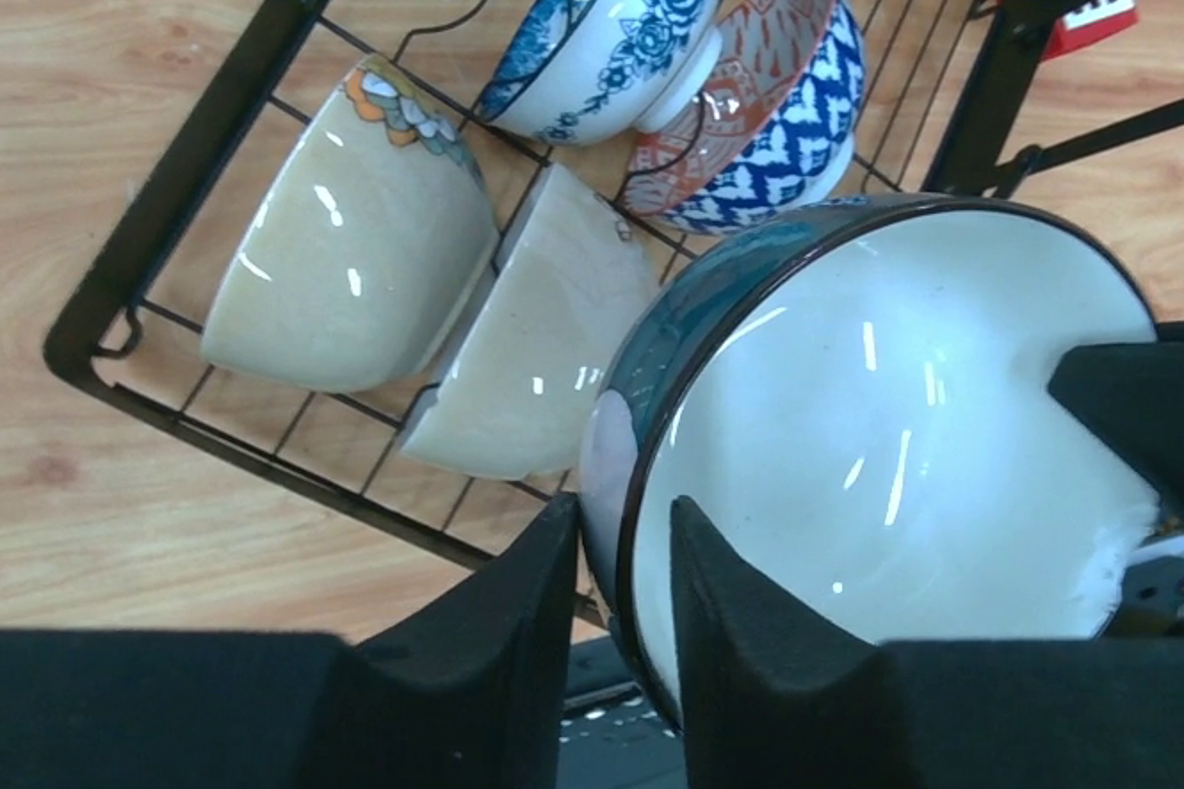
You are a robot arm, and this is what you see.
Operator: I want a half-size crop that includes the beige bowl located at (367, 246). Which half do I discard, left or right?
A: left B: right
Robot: B
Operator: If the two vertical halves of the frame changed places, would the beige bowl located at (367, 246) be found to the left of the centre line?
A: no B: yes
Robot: A
